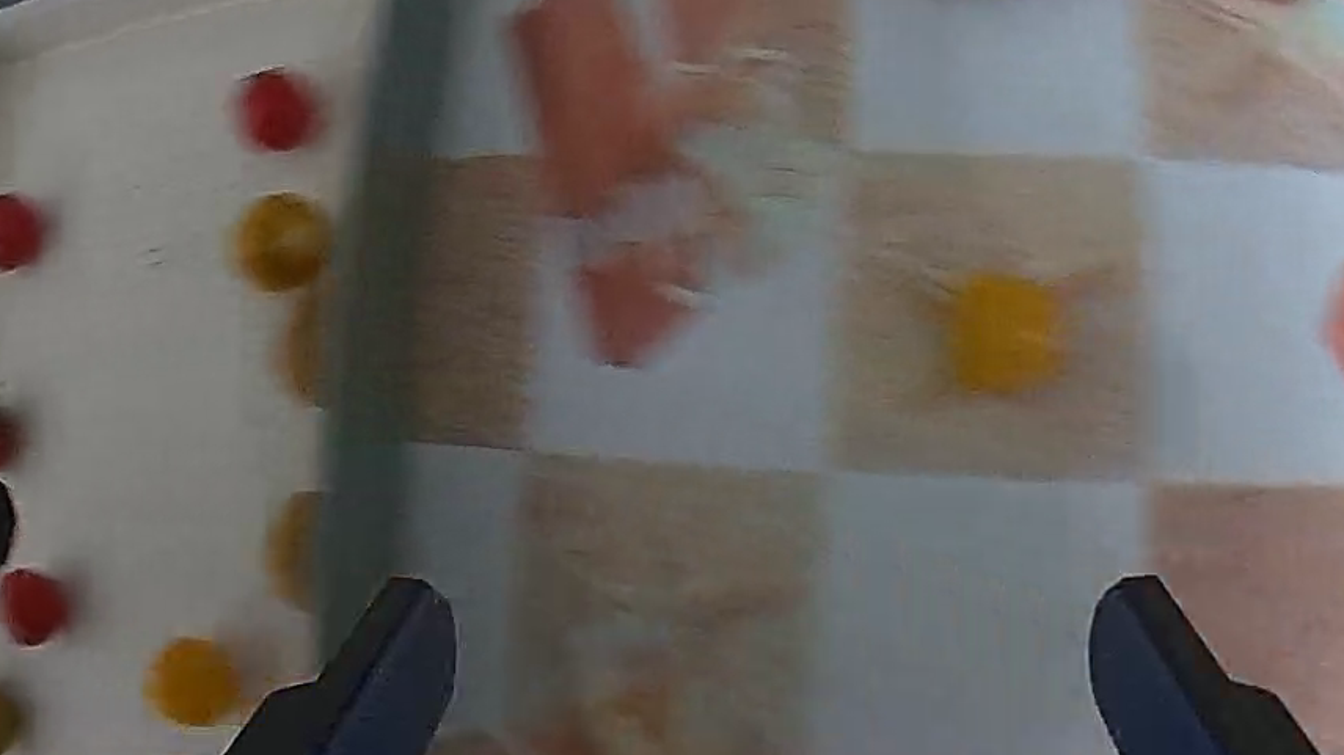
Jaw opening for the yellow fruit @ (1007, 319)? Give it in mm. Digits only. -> 21
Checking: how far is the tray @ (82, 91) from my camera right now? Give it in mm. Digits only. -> 243
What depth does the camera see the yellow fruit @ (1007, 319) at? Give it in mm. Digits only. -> 173
